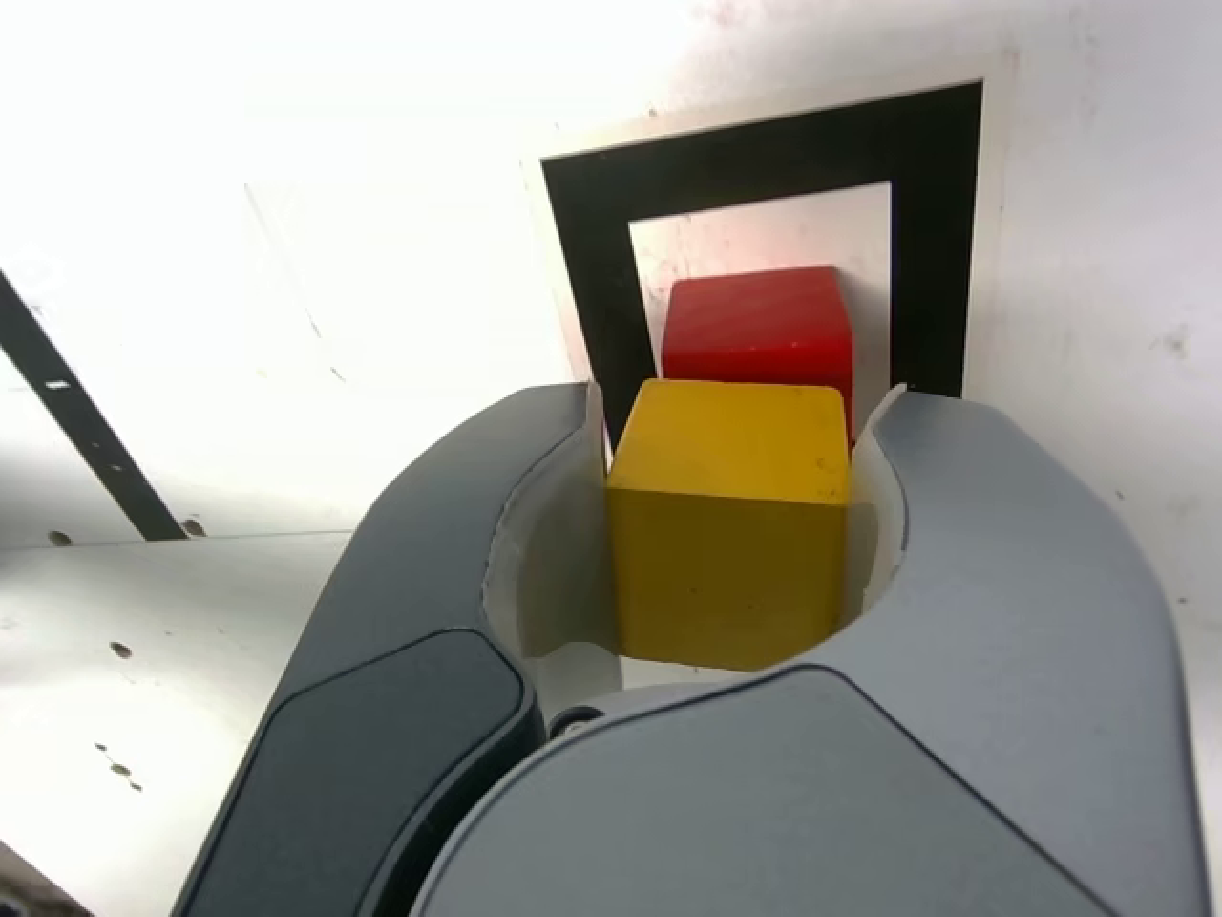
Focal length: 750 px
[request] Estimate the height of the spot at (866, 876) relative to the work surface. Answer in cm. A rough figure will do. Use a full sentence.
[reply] Relative to the work surface, the height of the spot at (866, 876) is 16 cm.
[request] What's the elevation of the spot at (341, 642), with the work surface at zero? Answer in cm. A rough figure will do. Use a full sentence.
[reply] Measured up from the work surface, the spot at (341, 642) is at 14 cm.
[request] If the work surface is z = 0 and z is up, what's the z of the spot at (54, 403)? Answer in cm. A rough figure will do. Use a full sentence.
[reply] The spot at (54, 403) is 0 cm above the work surface.
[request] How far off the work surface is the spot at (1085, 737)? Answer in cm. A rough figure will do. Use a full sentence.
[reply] The spot at (1085, 737) is 14 cm above the work surface.
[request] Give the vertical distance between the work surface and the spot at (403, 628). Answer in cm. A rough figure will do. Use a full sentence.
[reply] The spot at (403, 628) is 13 cm above the work surface.
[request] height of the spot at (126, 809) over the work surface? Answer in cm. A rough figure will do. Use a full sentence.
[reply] Relative to the work surface, the height of the spot at (126, 809) is 0 cm.
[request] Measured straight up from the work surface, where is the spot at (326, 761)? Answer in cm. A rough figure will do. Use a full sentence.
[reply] The spot at (326, 761) is 15 cm above the work surface.
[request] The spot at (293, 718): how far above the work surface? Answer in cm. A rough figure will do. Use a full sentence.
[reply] Relative to the work surface, the height of the spot at (293, 718) is 14 cm.
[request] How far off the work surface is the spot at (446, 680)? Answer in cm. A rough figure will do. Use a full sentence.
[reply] The spot at (446, 680) is 14 cm above the work surface.
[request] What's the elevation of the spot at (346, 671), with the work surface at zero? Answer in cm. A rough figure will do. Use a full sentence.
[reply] Relative to the work surface, the height of the spot at (346, 671) is 14 cm.
